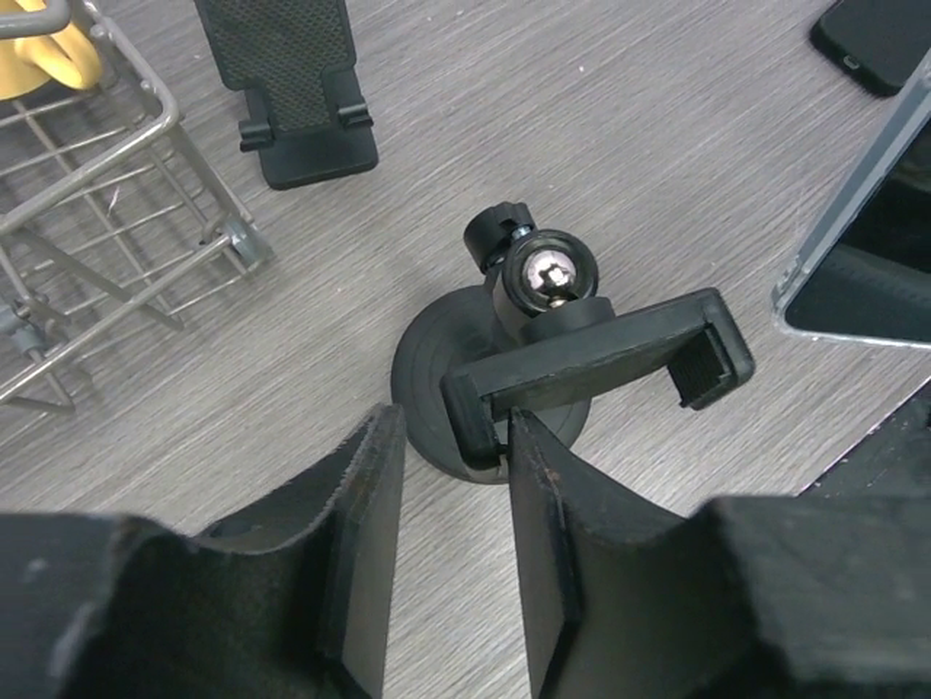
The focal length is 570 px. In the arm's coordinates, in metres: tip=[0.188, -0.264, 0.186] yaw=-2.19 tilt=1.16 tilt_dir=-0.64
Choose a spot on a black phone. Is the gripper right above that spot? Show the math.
Black phone: pixel (877, 40)
Spot straight below the gripper: (454, 422)
Offset right in the picture ~ 0.295 m
Offset up in the picture ~ 0.288 m
Picture right, in the arm's axes = (cos(yaw), sin(yaw)) = (cos(-2.19), sin(-2.19)) = (-0.580, -0.814)
Picture up, in the arm's axes = (-sin(yaw), cos(yaw)) = (0.814, -0.580)
Move = offset right * picture right + offset up * picture up = 0.295 * (-0.580, -0.814) + 0.288 * (0.814, -0.580) = (0.063, -0.407) m
Target = tip + move = (0.188, -0.264) + (0.063, -0.407) = (0.251, -0.671) m
Distance to move = sqrt(0.063**2 + (-0.407)**2) = 0.412 m
Lined up (within 0.02 m)? 0.412 >= 0.02, so no
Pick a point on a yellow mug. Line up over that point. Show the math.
Yellow mug: pixel (63, 57)
Spot straight below the gripper: (454, 422)
Offset right in the picture ~ -0.197 m
Offset up in the picture ~ 0.200 m
Picture right, in the arm's axes = (cos(yaw), sin(yaw)) = (cos(-2.19), sin(-2.19)) = (-0.580, -0.814)
Picture up, in the arm's axes = (-sin(yaw), cos(yaw)) = (0.814, -0.580)
Move = offset right * picture right + offset up * picture up = -0.197 * (-0.580, -0.814) + 0.200 * (0.814, -0.580) = (0.277, 0.044) m
Target = tip + move = (0.188, -0.264) + (0.277, 0.044) = (0.465, -0.220) m
Distance to move = sqrt(0.277**2 + 0.044**2) = 0.280 m
Lined up already (within 0.02 m)? 0.280 >= 0.02, so no
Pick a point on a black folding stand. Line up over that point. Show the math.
Black folding stand: pixel (282, 51)
Spot straight below the gripper: (454, 422)
Offset right in the picture ~ -0.082 m
Offset up in the picture ~ 0.197 m
Picture right, in the arm's axes = (cos(yaw), sin(yaw)) = (cos(-2.19), sin(-2.19)) = (-0.580, -0.814)
Picture up, in the arm's axes = (-sin(yaw), cos(yaw)) = (0.814, -0.580)
Move = offset right * picture right + offset up * picture up = -0.082 * (-0.580, -0.814) + 0.197 * (0.814, -0.580) = (0.208, -0.048) m
Target = tip + move = (0.188, -0.264) + (0.208, -0.048) = (0.396, -0.312) m
Distance to move = sqrt(0.208**2 + (-0.048)**2) = 0.213 m
Lined up already (within 0.02 m)? 0.213 >= 0.02, so no
